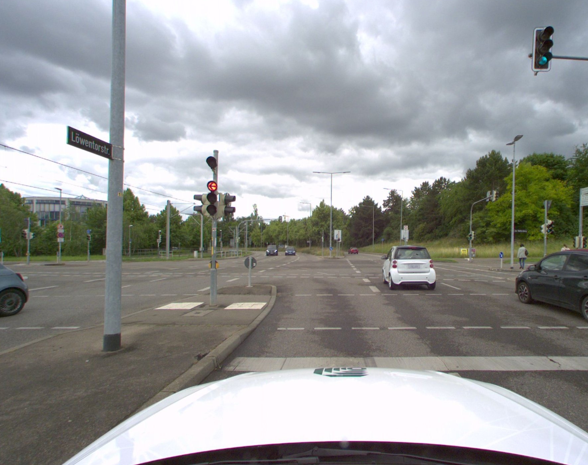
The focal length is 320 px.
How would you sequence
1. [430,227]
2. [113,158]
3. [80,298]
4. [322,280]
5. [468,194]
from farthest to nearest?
[430,227] > [468,194] > [322,280] > [80,298] > [113,158]

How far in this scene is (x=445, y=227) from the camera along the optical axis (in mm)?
63717

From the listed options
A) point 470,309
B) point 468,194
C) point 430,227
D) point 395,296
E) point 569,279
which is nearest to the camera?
point 569,279

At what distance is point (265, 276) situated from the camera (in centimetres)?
1684

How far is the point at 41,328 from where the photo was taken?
6.76 m

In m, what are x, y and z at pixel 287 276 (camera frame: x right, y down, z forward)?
(-0.25, 2.24, 16.54)

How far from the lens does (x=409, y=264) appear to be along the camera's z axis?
33.8 feet

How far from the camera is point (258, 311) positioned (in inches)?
298

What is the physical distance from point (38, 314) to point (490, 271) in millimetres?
20569

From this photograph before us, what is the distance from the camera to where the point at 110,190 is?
470 cm

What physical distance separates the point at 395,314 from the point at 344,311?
1.22 metres

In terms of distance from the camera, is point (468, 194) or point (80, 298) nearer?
point (80, 298)

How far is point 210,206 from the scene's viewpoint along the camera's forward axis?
27.7ft

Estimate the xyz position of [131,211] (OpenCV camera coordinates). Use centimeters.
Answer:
(-3000, -363, 6578)

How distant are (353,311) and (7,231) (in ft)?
193

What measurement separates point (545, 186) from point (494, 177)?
8429mm

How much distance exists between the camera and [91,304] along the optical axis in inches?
375

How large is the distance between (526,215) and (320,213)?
34.6 meters

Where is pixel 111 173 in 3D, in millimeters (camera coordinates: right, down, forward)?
(-2414, -773, 4762)

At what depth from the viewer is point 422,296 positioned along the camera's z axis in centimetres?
922

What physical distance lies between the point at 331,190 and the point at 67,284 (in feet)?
105

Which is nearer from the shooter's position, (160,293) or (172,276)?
(160,293)
